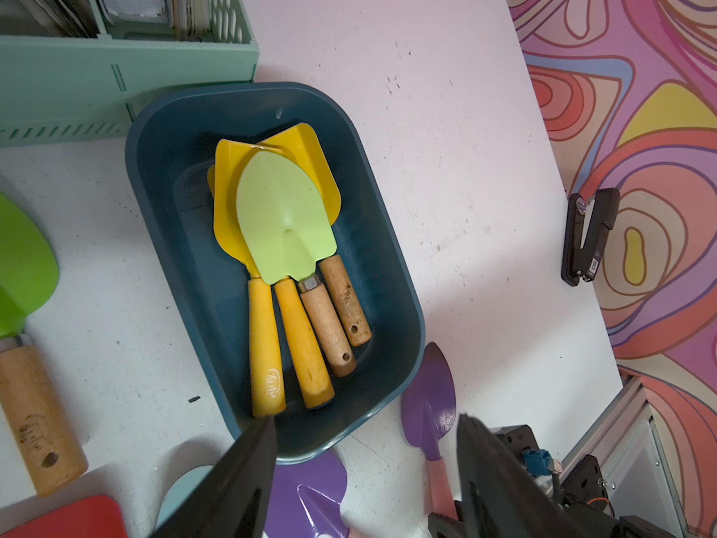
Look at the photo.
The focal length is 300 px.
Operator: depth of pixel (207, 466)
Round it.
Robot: 23 cm
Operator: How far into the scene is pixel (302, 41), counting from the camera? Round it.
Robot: 32 cm
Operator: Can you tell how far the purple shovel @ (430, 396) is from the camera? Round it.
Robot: 33 cm
